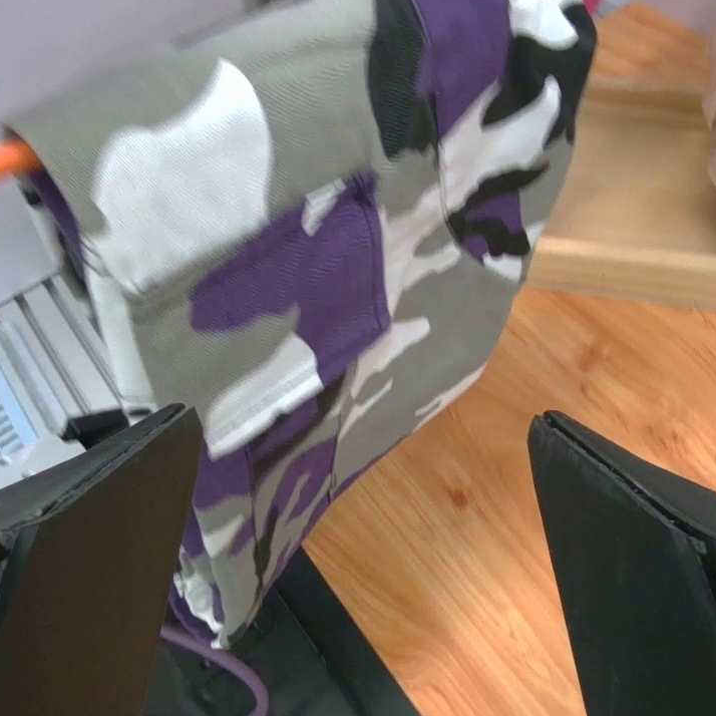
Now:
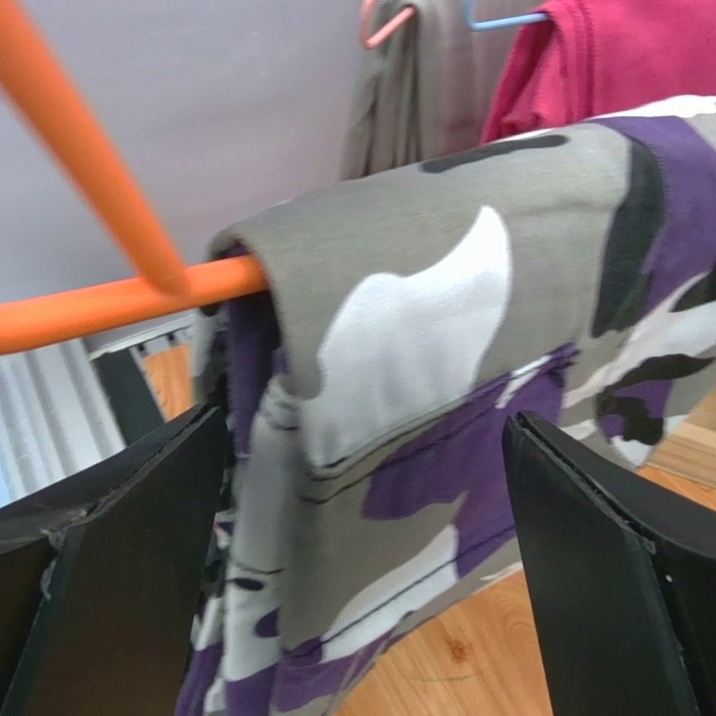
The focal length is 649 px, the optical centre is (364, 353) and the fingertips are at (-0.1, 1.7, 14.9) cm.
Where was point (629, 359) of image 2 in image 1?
[461, 180]
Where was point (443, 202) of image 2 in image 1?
[183, 66]
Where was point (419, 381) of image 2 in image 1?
[207, 214]
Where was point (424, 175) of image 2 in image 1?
[174, 50]
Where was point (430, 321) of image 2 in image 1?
[195, 163]
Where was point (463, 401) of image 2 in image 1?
[262, 228]
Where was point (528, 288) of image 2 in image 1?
[291, 124]
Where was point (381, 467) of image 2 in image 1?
[198, 290]
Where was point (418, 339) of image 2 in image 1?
[189, 179]
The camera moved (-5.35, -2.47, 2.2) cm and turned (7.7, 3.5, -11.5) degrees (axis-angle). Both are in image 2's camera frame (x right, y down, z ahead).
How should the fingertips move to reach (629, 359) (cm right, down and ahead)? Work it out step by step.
Same point in image 1: (461, 180)
Lens distortion: small
Corrected for the turn = (461, 180) rotated by (-7.7, -3.5, 11.5) degrees = (442, 289)
Parallax in x = 442 − 629 = -187 px
Pixels from centre = 442 − 364 = 78 px
Depth = (focal length × move right − pixels from centre × move ahead) / parallax = (649 × (-5.35) − 78 × 2.2) / (-187) = (-3472.15 − 171.6) / (-187) = -3643.75 / (-187) = 19.5 cm
Right of the camera = (x − centre x) × depth / focal length = (629 − 364) × 19.5 / 649 = 8.0 cm
Down from the camera = (y − centre y) × depth / focal length = (359 − 353) × 19.5 / 649 = 0.2 cm
From the fingertips = (right, down, depth) − fingertips = (8.0, 0.2, 19.5) − (-0.1, 1.7, 14.9) = (8.1, -1.5, 4.6) cm
Is that point where the fingertips would close? no
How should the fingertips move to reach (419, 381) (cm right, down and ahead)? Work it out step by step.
Same point in image 1: (207, 214)
Lens distortion: small
Corrected for the turn = (207, 214) rotated by (-7.7, -3.5, 11.5) degrees = (191, 269)
Parallax in x = 191 − 419 = -228 px
Pixels from centre = 191 − 364 = -173 px
Depth = (focal length × move right − pixels from centre × move ahead) / parallax = (649 × (-5.35) − (-173) × 2.2) / (-228) = (-3472.15 − (-380.6)) / (-228) = -3091.55 / (-228) = 13.6 cm
Right of the camera = (x − centre x) × depth / focal length = (419 − 364) × 13.6 / 649 = 1.2 cm
Down from the camera = (y − centre y) × depth / focal length = (381 − 353) × 13.6 / 649 = 0.6 cm
From the fingertips = (right, down, depth) − fingertips = (1.2, 0.6, 13.6) − (-0.1, 1.7, 14.9) = (1.3, -1.1, -1.3) cm
Is that point where the fingertips would close? maybe
